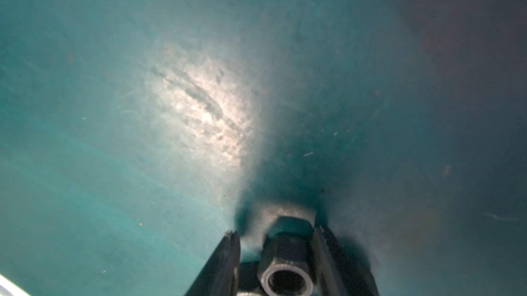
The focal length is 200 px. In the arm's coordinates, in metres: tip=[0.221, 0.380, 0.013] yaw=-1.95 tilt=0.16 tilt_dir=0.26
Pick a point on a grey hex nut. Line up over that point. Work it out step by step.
Grey hex nut: pixel (284, 270)
Spot straight below the gripper: (271, 251)
Offset right in the image ≈ 0.006 m
Offset up in the image ≈ 0.000 m
Image right, in the arm's axes = (cos(yaw), sin(yaw)) = (cos(-1.95), sin(-1.95)) = (-0.370, -0.929)
Image up, in the arm's axes = (-sin(yaw), cos(yaw)) = (0.929, -0.370)
Move = offset right · image right + offset up · image up = 0.006 · (-0.370, -0.929) + 0.000 · (0.929, -0.370) = (-0.002, -0.006) m
Goal = tip + move = (0.221, 0.380) + (-0.002, -0.006) = (0.219, 0.374) m
Distance to move = √((-0.002)² + (-0.006)²) = 0.006 m
Lined up before moving (within 0.02 m)? 0.006 < 0.02, so yes
